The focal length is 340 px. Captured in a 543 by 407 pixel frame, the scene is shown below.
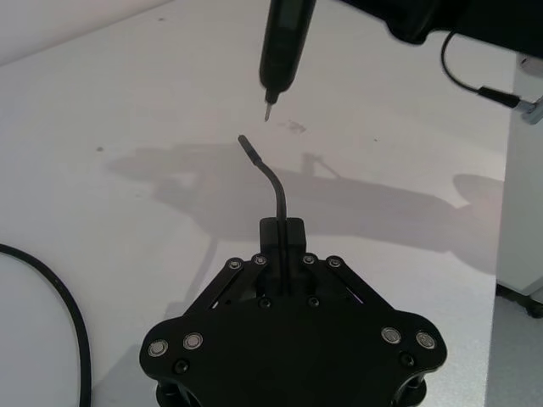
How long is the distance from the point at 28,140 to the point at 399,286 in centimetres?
33.0

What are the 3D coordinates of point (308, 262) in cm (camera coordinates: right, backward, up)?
(1.7, -15.2, -2.6)

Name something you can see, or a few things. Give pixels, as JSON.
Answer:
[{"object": "electric screwdriver", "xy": [284, 43]}]

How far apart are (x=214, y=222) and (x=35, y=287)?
12.6 cm

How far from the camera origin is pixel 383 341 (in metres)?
0.10

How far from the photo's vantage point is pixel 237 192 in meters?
0.29

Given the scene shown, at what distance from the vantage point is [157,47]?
1.390ft

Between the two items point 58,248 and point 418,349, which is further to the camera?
point 58,248

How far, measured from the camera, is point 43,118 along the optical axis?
30.4 cm

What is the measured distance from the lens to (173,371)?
96mm

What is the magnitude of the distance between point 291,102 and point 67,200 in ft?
0.85

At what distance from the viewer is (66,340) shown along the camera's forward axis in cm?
19.5

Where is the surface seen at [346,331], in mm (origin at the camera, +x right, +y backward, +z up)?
(24, -106, -41)

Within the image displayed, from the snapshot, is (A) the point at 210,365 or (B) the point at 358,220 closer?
(A) the point at 210,365

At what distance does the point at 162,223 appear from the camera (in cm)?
26.1

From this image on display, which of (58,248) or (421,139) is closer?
(58,248)

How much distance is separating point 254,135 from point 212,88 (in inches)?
3.58

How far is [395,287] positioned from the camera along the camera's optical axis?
0.25m
